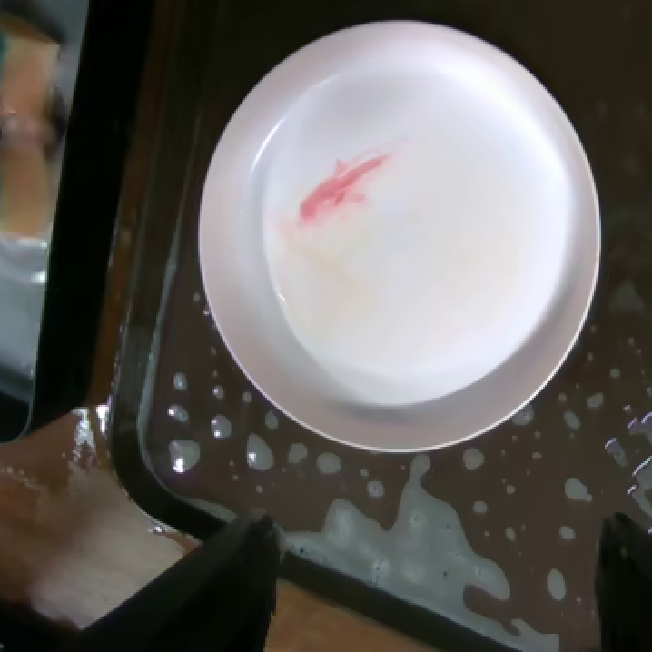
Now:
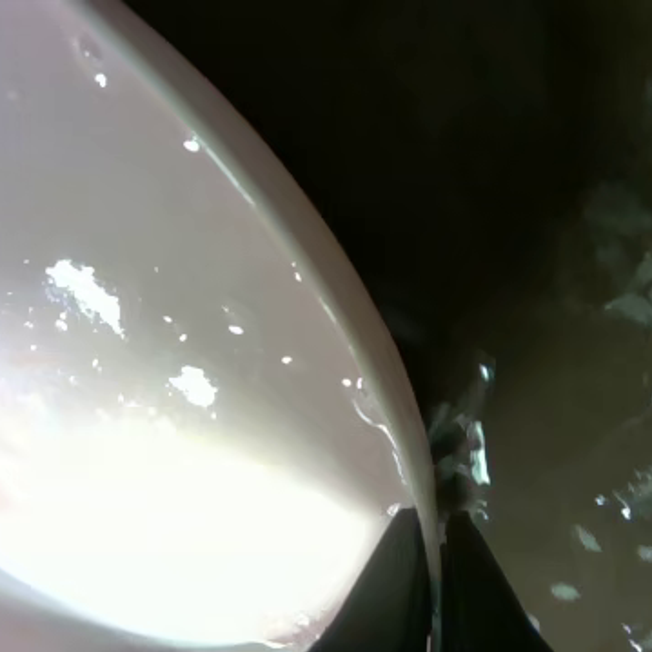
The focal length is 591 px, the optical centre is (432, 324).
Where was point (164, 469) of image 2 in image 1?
[441, 300]
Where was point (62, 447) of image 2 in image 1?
[390, 286]
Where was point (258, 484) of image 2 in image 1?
[490, 308]
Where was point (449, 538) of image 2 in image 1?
on the gripper
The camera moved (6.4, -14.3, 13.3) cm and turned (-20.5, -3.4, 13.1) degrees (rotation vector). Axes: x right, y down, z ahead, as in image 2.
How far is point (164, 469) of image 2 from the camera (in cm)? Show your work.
In image 1: (441, 300)
Lens distortion: small
Without the rotation = (441, 300) rotated by (20.5, 3.4, -13.1) degrees = (447, 71)
Parallax in y = 71 − 469 = -398 px
Pixels from centre = 71 − 324 = -253 px
Depth = (focal length × move down − pixels from centre × move ahead) ÷ parallax = (591 × (-14.3) − (-253) × 13.3) ÷ (-398) = (-8451.3 − (-3364.9)) ÷ (-398) = -5086.4 ÷ (-398) = 12.8 cm
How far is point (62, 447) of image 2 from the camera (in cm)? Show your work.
In image 1: (390, 286)
Lens distortion: small
Without the rotation = (390, 286) rotated by (20.5, 3.4, -13.1) degrees = (389, 69)
Parallax in y = 69 − 447 = -378 px
Pixels from centre = 69 − 324 = -255 px
Depth = (focal length × move down − pixels from centre × move ahead) ÷ parallax = (591 × (-14.3) − (-255) × 13.3) ÷ (-378) = (-8451.3 − (-3391.5)) ÷ (-378) = -5059.8 ÷ (-378) = 13.4 cm
